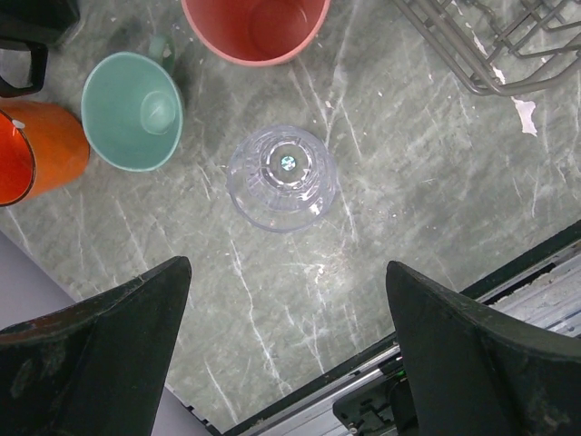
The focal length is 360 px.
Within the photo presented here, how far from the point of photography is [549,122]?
33.0 centimetres

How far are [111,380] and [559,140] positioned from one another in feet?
1.332

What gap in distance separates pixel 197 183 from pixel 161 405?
31.1 centimetres

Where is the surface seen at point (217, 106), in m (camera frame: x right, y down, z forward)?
(-0.070, -0.110, 0.345)

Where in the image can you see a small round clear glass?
[283,177]

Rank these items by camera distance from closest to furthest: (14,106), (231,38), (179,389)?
(231,38), (14,106), (179,389)

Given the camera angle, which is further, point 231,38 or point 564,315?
point 564,315

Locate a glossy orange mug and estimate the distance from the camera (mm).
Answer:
(36, 150), 286 mm

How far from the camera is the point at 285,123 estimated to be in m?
0.346

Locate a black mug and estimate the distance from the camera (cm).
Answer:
(27,45), 28.9 cm

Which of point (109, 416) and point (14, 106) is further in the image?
point (14, 106)

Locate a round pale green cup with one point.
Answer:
[135,111]

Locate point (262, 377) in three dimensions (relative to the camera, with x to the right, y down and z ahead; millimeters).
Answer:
(-33, 197, 444)

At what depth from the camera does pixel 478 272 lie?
38.2 centimetres

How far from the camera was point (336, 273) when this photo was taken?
1.288 ft

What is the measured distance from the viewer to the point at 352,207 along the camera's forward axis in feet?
1.206

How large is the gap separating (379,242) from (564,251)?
0.637ft

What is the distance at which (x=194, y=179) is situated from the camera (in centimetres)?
36.9

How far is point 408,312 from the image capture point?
4.93 inches

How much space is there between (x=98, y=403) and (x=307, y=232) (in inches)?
11.95

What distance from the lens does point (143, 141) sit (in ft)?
1.121
